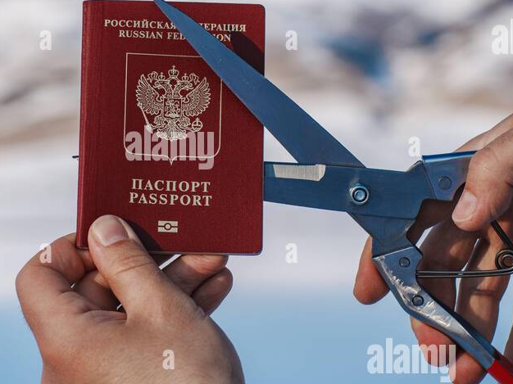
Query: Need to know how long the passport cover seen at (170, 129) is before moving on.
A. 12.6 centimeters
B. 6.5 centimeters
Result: A. 12.6 centimeters
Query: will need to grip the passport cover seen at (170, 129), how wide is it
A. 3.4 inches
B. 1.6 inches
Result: A. 3.4 inches
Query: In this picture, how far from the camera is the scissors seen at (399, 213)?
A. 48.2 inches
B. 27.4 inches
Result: B. 27.4 inches
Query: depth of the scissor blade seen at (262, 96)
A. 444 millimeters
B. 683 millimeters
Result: B. 683 millimeters
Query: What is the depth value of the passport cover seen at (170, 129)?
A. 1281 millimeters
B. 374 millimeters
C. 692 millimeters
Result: C. 692 millimeters
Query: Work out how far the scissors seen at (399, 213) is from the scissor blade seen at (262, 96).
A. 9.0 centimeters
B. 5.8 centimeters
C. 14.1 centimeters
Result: A. 9.0 centimeters
